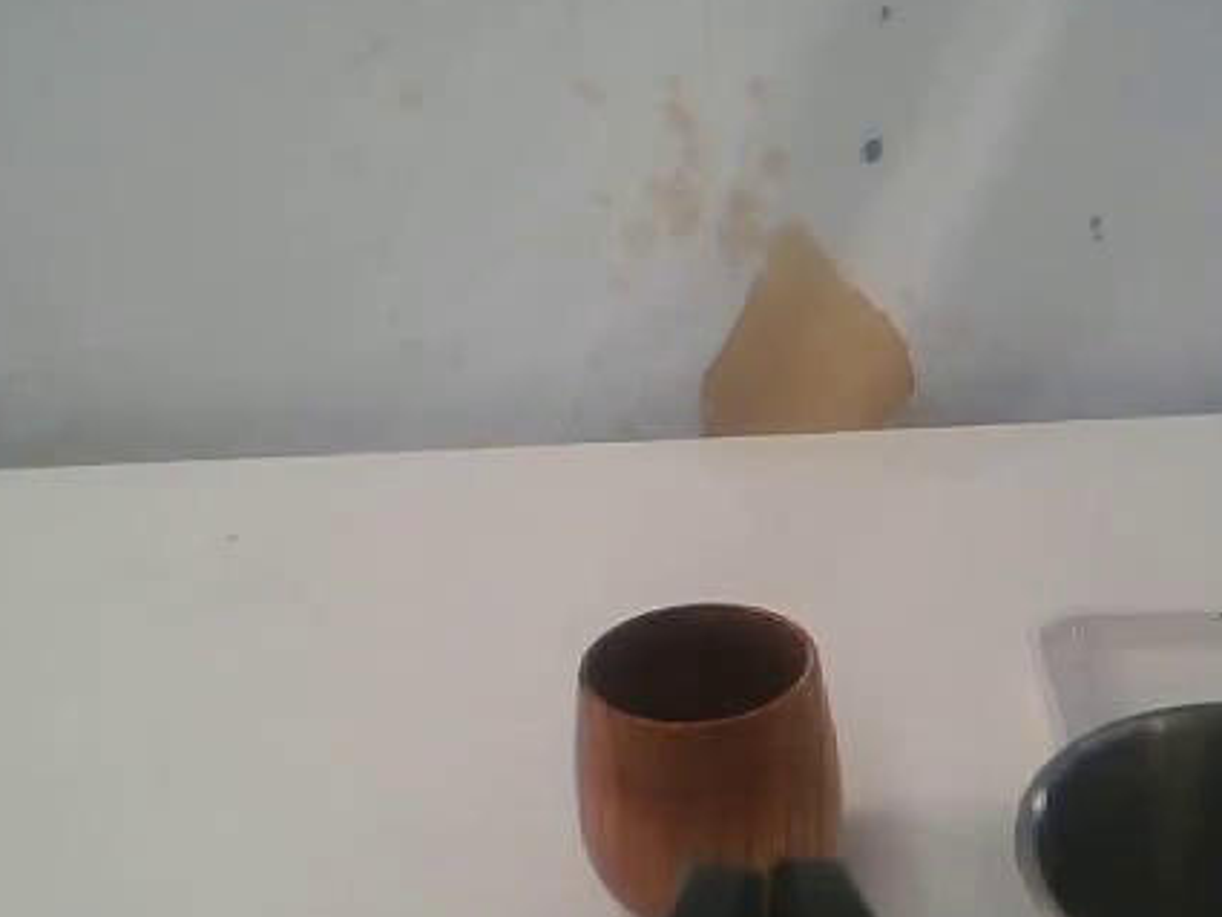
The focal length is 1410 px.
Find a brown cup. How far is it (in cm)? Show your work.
Location: (708, 763)
Edges: (577, 781), (831, 730)
Size in the image = √((831 − 577)² + (781 − 730)²) = 259 px
Actual size ≈ 7.0 cm
Distance = focal length × actual size ÷ size in the image = 1410 × 7.0 ÷ 259 = 38.1 cm
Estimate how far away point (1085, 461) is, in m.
0.675
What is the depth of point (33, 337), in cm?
70.9
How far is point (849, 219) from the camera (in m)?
0.674
